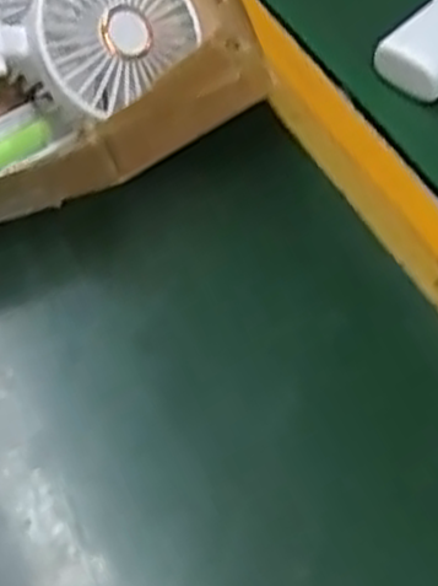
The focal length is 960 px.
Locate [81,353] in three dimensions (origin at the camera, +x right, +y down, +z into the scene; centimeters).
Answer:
(-6.3, 2.7, 43.4)

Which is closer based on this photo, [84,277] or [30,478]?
[30,478]

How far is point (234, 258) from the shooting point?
46.3 centimetres

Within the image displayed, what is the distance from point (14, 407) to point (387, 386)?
163 millimetres

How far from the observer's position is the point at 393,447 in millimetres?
404

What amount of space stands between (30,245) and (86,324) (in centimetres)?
5.3

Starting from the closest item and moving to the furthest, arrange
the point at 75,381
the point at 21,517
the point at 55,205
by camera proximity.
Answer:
the point at 21,517, the point at 75,381, the point at 55,205

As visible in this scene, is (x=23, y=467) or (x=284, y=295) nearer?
(x=23, y=467)

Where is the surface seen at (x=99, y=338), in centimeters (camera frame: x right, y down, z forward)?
(-5.5, 2.1, 44.0)

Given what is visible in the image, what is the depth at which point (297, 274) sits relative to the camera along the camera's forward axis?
45.5cm

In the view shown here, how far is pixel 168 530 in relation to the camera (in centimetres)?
38.0

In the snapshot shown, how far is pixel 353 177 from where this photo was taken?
1.576 ft

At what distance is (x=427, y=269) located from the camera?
1.494 ft

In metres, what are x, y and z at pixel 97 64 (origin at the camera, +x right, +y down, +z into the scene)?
(-0.058, -0.109, 0.452)

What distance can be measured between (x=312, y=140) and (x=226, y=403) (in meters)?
0.154

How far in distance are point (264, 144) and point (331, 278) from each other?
85 millimetres

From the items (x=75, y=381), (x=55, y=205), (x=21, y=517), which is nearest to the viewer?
(x=21, y=517)

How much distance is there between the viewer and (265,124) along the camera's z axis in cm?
49.4

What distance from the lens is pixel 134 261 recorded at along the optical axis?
46.7 centimetres

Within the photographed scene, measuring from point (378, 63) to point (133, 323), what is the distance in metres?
0.223

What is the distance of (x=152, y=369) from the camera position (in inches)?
16.88

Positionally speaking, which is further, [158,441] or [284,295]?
[284,295]

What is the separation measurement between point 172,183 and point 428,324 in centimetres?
14.8
